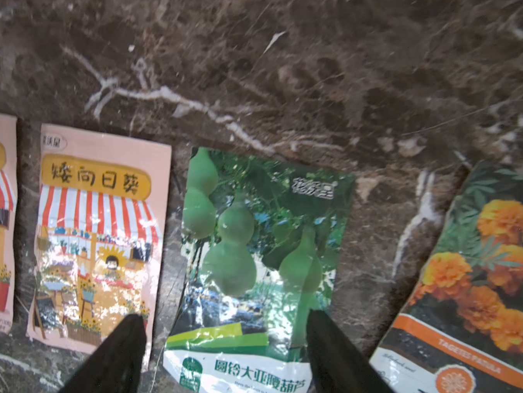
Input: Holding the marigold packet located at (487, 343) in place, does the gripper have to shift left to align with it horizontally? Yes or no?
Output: no
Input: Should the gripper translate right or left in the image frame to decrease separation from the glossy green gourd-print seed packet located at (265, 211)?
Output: right
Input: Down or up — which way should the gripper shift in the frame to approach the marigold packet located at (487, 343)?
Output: down
